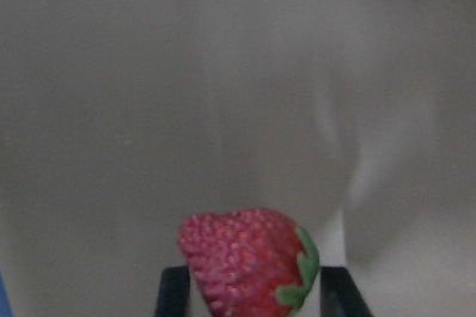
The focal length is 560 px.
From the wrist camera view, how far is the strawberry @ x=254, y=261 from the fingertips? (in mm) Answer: 27 mm.
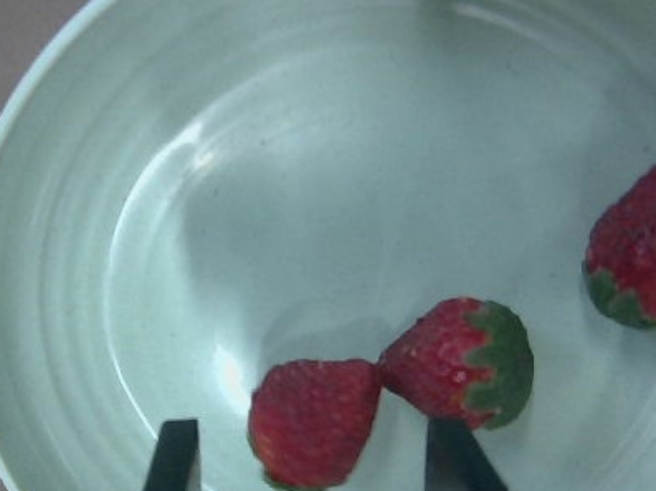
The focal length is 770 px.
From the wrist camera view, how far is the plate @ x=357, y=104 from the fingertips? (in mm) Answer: 81 mm.
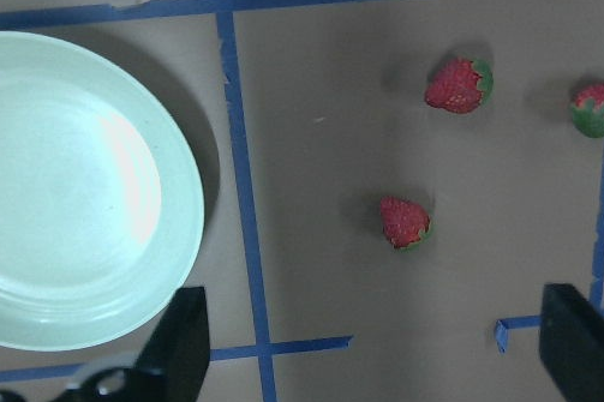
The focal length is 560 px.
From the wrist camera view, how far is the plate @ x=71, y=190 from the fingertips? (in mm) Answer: 251 mm.
